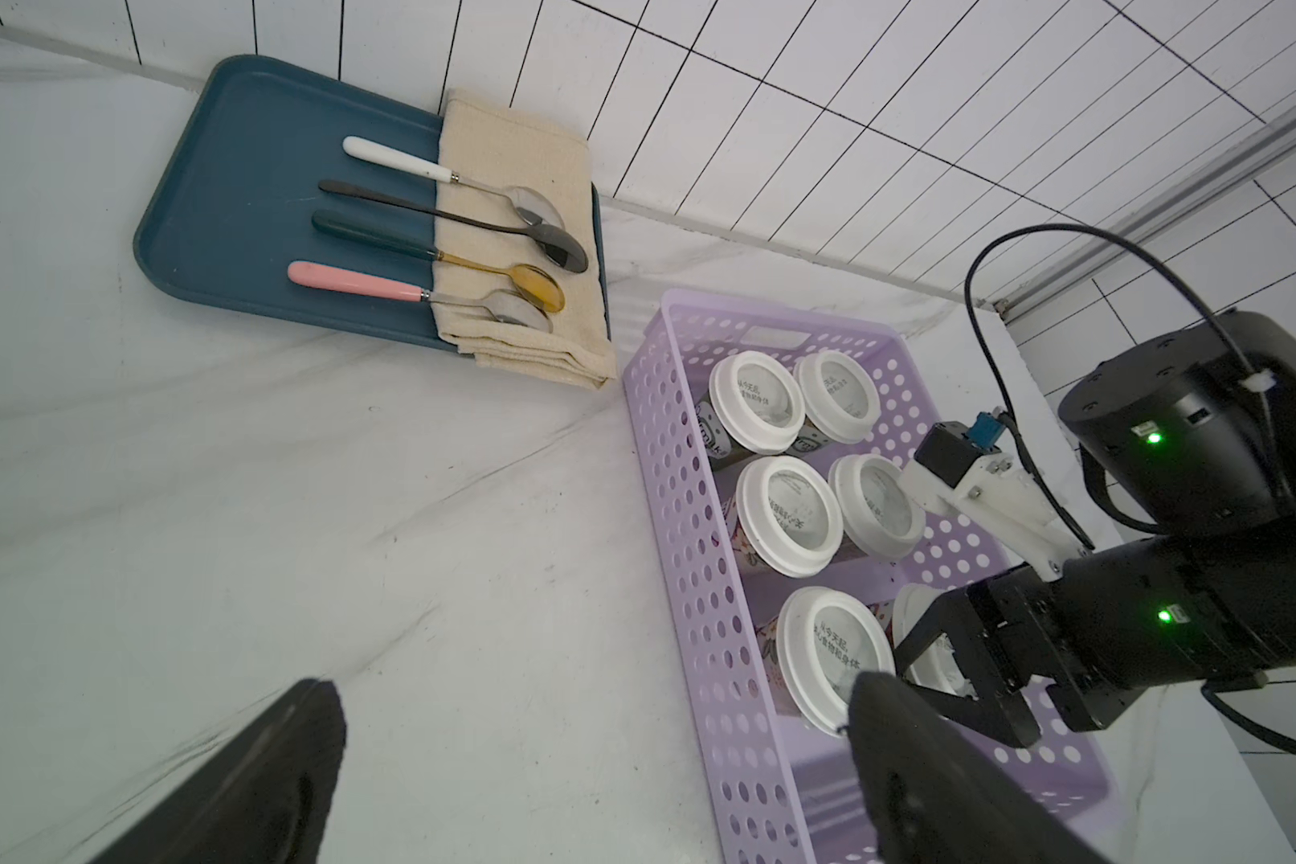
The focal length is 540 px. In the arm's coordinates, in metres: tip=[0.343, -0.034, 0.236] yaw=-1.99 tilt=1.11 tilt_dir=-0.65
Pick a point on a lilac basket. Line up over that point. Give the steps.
Lilac basket: at (780, 771)
Spot straight below the gripper: (387, 745)
Gap right in the image ≈ 0.172 m
Gap up in the image ≈ -0.009 m
Image right, in the arm's axes = (cos(yaw), sin(yaw)) = (cos(-1.99), sin(-1.99)) = (-0.407, -0.913)
Image up, in the arm's axes = (-sin(yaw), cos(yaw)) = (0.913, -0.407)
Move = gap right * image right + gap up * image up = 0.172 * (-0.407, -0.913) + (-0.009) * (0.913, -0.407) = (-0.078, -0.153) m
Goal = tip + move = (0.343, -0.034) + (-0.078, -0.153) = (0.265, -0.187) m
Distance to move = sqrt((-0.078)^2 + (-0.153)^2) = 0.172 m
Already lined up (within 0.02 m)? 0.172 >= 0.02, so no
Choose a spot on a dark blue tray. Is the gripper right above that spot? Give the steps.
Dark blue tray: at (223, 231)
Spot straight below the gripper: (387, 745)
Gap right in the image ≈ -0.155 m
Gap up in the image ≈ 0.265 m
Image right, in the arm's axes = (cos(yaw), sin(yaw)) = (cos(-1.99), sin(-1.99)) = (-0.407, -0.913)
Image up, in the arm's axes = (-sin(yaw), cos(yaw)) = (0.913, -0.407)
Move = gap right * image right + gap up * image up = -0.155 * (-0.407, -0.913) + 0.265 * (0.913, -0.407) = (0.305, 0.034) m
Goal = tip + move = (0.343, -0.034) + (0.305, 0.034) = (0.648, 0.000) m
Distance to move = sqrt(0.305^2 + 0.034^2) = 0.307 m
Lined up (within 0.02 m)? 0.307 >= 0.02, so no
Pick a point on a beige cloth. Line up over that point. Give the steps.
Beige cloth: at (501, 148)
Spot straight below the gripper: (387, 745)
Gap right in the image ≈ 0.012 m
Gap up in the image ≈ 0.410 m
Image right, in the arm's axes = (cos(yaw), sin(yaw)) = (cos(-1.99), sin(-1.99)) = (-0.407, -0.913)
Image up, in the arm's axes = (-sin(yaw), cos(yaw)) = (0.913, -0.407)
Move = gap right * image right + gap up * image up = 0.012 * (-0.407, -0.913) + 0.410 * (0.913, -0.407) = (0.369, -0.178) m
Goal = tip + move = (0.343, -0.034) + (0.369, -0.178) = (0.712, -0.212) m
Distance to move = sqrt(0.369^2 + (-0.178)^2) = 0.410 m
Already lined up (within 0.02 m)? 0.410 >= 0.02, so no
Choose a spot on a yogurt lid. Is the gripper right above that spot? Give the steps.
Yogurt lid: at (834, 382)
Spot straight below the gripper: (387, 745)
Gap right in the image ≈ 0.280 m
Gap up in the image ≈ 0.227 m
Image right, in the arm's axes = (cos(yaw), sin(yaw)) = (cos(-1.99), sin(-1.99)) = (-0.407, -0.913)
Image up, in the arm's axes = (-sin(yaw), cos(yaw)) = (0.913, -0.407)
Move = gap right * image right + gap up * image up = 0.280 * (-0.407, -0.913) + 0.227 * (0.913, -0.407) = (0.093, -0.348) m
Goal = tip + move = (0.343, -0.034) + (0.093, -0.348) = (0.436, -0.382) m
Distance to move = sqrt(0.093^2 + (-0.348)^2) = 0.360 m
Lined up (within 0.02 m)? 0.360 >= 0.02, so no
